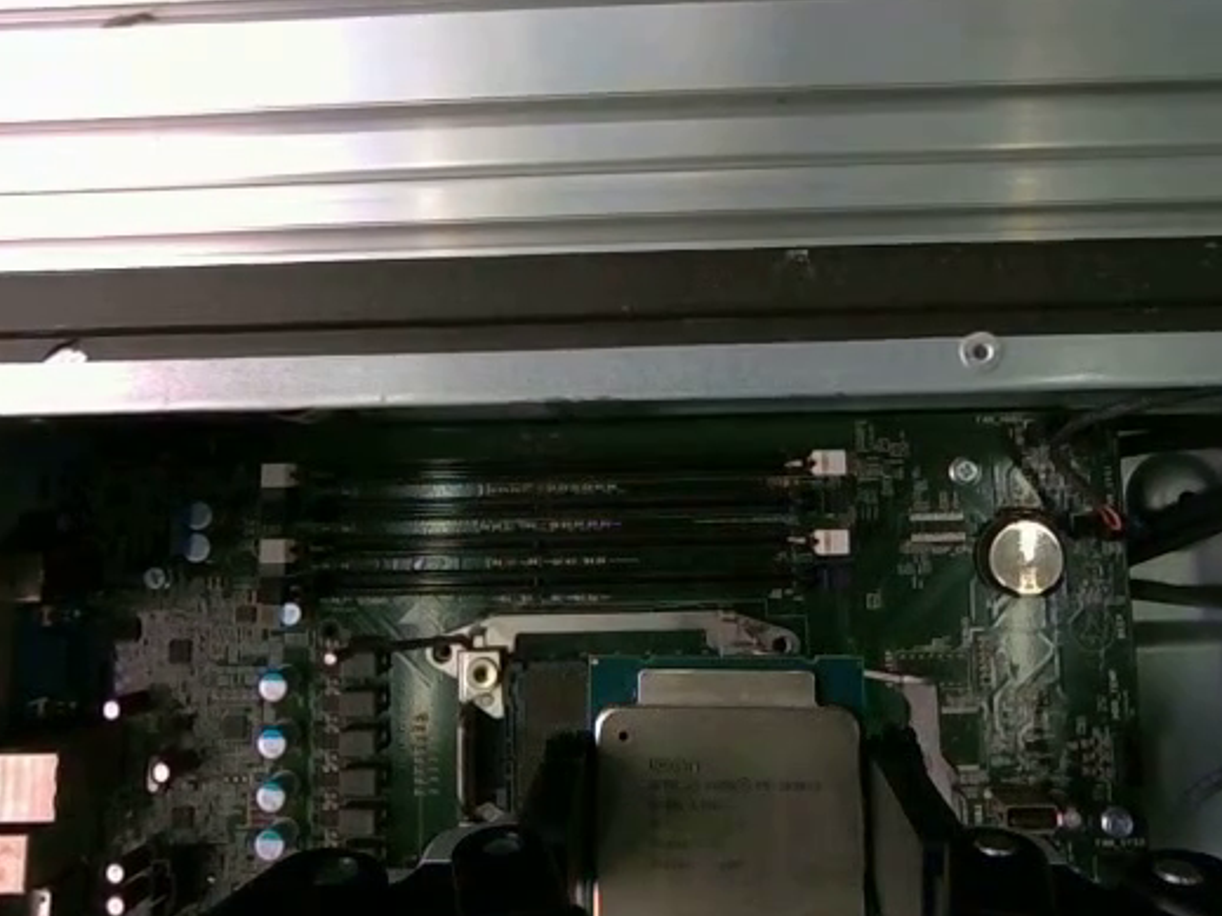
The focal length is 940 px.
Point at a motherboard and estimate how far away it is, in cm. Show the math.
Position in the image: (311, 632)
Edge pixels: (10, 682), (1129, 623)
Span in pixels = √((1129 − 10)² + (682 − 623)²) = 1121 px
Real span ≈ 30.6 cm
Distance from the camera = focal length × real span ÷ span in pixels = 940 × 30.6 ÷ 1121 = 25.7 cm
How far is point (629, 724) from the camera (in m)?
0.15
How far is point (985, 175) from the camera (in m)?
0.30
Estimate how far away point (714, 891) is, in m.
0.14
